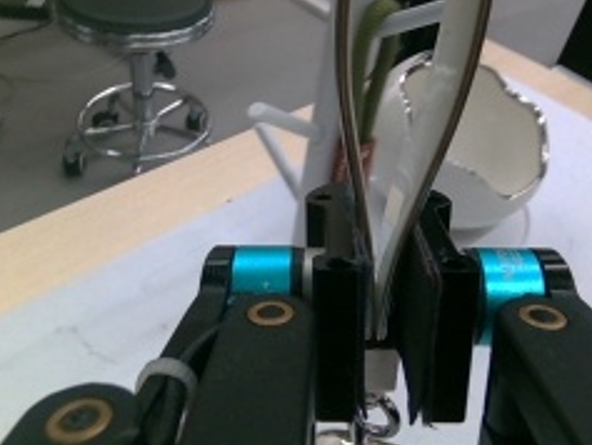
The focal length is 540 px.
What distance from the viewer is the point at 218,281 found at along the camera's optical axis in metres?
0.09

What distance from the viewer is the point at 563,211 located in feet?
1.49

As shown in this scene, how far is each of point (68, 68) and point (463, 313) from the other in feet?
5.98

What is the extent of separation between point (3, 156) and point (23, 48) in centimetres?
55.7

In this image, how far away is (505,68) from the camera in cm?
65.8

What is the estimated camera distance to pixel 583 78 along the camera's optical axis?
6.594 ft

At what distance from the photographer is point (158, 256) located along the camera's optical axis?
0.37 meters

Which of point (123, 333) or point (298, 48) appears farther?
point (298, 48)

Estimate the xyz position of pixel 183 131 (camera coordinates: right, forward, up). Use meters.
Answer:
(-0.276, 1.347, 0.226)

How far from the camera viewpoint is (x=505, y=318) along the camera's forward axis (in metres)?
0.07

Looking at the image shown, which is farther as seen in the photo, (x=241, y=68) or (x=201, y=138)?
(x=241, y=68)

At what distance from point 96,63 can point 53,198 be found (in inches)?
24.85

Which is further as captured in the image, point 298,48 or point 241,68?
point 298,48

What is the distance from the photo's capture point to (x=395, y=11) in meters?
0.21

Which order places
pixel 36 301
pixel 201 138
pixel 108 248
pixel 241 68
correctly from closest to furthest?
1. pixel 36 301
2. pixel 108 248
3. pixel 201 138
4. pixel 241 68

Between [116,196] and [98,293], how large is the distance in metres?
0.11

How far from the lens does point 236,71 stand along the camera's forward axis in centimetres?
178.6

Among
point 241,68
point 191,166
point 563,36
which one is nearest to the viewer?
point 191,166

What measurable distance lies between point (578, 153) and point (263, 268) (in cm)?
52.4

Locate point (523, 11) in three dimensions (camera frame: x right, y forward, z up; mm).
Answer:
(1078, 2481, 1001)

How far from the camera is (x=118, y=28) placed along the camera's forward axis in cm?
101.8

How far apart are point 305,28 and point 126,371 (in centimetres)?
195.2

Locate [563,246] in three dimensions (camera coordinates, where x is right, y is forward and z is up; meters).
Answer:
(0.213, 0.422, -0.019)
